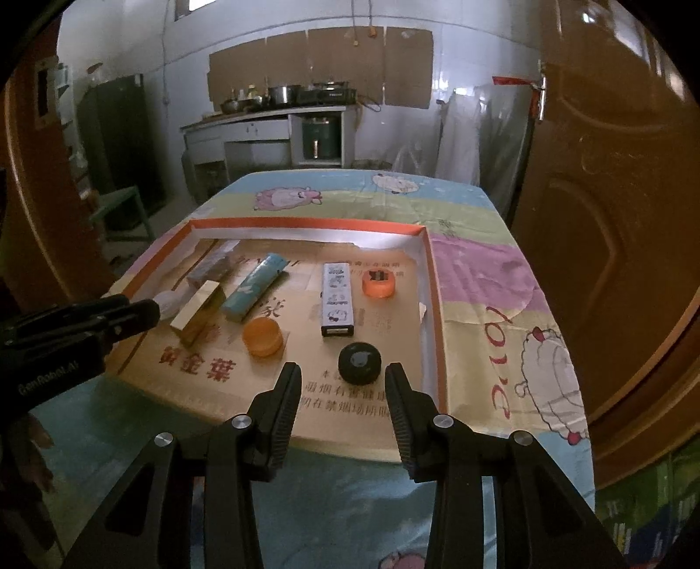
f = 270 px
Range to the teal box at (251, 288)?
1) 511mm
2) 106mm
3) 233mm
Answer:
3)
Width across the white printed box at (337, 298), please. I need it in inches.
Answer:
1.0in
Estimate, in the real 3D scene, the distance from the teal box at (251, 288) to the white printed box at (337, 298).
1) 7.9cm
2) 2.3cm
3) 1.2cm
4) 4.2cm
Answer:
1)
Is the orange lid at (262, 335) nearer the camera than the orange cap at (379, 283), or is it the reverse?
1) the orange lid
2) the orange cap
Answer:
1)
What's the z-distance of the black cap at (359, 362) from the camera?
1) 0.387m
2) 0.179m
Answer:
2)
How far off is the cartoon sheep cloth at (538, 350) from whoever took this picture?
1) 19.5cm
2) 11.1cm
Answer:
1)
